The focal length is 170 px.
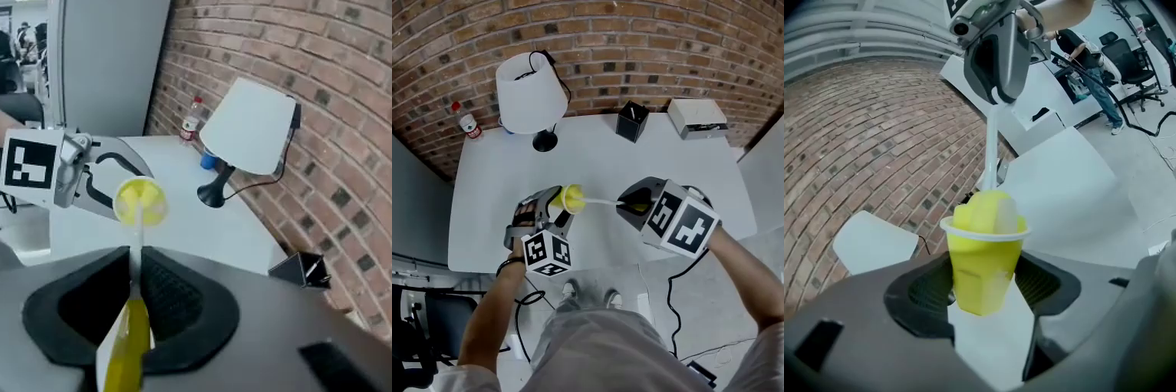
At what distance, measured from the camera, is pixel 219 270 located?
0.259 ft

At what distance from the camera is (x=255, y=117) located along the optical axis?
1.091ft

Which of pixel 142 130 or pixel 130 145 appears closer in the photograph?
pixel 130 145

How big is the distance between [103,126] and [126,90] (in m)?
0.241

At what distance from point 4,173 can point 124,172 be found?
42.4 centimetres

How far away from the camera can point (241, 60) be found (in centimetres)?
49.3

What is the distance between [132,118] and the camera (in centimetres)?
88.8

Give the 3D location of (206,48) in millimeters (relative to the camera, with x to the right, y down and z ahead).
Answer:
(89, -593, 565)

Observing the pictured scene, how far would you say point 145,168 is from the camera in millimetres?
229

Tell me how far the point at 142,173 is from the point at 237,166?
0.734 feet

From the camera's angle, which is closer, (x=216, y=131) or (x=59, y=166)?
(x=59, y=166)

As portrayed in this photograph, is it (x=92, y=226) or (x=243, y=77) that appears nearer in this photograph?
(x=92, y=226)

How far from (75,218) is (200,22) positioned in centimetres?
89.1

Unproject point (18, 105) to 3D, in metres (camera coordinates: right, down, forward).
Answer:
(-0.990, -0.505, 0.521)

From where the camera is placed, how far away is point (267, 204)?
1.927ft

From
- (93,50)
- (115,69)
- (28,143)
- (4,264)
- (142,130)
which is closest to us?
(28,143)

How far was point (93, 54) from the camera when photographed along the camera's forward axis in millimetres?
493

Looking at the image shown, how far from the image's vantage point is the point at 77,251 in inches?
11.84

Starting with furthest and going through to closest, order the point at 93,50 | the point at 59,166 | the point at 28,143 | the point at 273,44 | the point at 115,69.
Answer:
the point at 115,69 → the point at 93,50 → the point at 273,44 → the point at 59,166 → the point at 28,143

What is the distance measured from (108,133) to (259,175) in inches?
32.63

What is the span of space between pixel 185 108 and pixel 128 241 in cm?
66.8

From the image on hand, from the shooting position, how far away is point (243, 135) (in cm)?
35.2

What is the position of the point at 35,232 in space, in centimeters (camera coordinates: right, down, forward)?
(-104.3, 30.9, 81.8)
